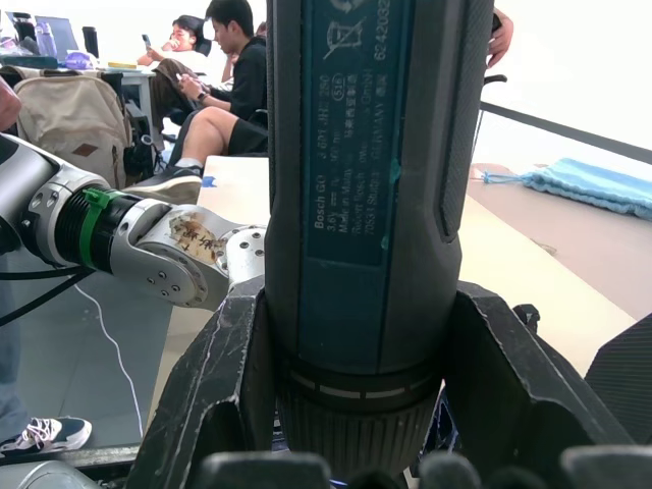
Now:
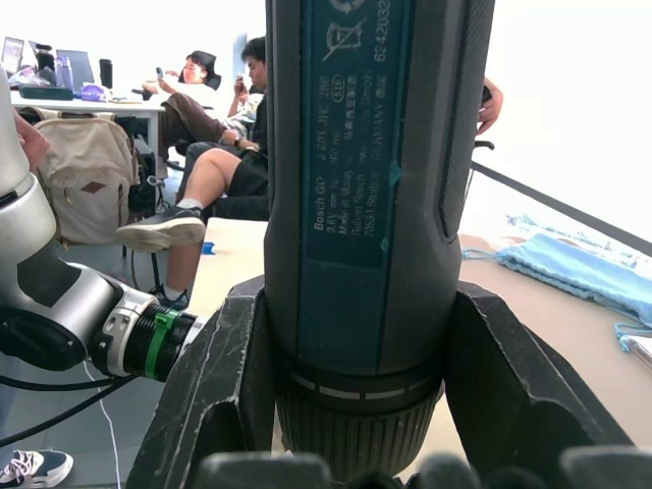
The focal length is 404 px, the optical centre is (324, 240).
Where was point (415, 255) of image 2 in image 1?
on the gripper
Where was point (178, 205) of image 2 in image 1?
[176, 164]
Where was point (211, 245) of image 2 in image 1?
[211, 178]
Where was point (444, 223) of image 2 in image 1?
on the gripper
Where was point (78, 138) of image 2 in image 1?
[64, 97]
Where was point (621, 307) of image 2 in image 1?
out of view
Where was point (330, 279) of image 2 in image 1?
on the gripper
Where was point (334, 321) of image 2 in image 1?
on the gripper
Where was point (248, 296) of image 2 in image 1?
on the gripper
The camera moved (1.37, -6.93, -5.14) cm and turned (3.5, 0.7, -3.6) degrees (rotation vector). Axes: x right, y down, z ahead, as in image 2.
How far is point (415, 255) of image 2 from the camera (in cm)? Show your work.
Match in image 1: it moves with the camera, so can't triangulate
Depth by eye ~ 6.3 cm
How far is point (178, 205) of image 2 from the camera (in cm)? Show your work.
Match in image 1: (176, 164)
Lens distortion: small
Without the rotation = (176, 164) rotated by (-3.5, -0.7, 3.6) degrees = (176, 180)
Parallax in y = 180 - 205 = -25 px
Pixels from centre = 180 - 240 = -60 px
Depth = (focal length * move down - pixels from centre * move ahead) / parallax = (404 * (-6.93) - (-60) * (-5.14)) / (-25) = (-2799.72 - 308.4) / (-25) = -3108.12 / (-25) = 124.3 cm
